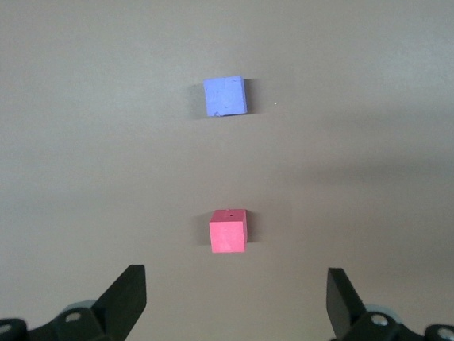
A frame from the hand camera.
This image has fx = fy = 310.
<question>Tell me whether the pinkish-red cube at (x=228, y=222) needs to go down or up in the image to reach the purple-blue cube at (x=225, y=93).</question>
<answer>up</answer>
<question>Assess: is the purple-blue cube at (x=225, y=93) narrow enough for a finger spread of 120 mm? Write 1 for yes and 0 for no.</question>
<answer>1</answer>
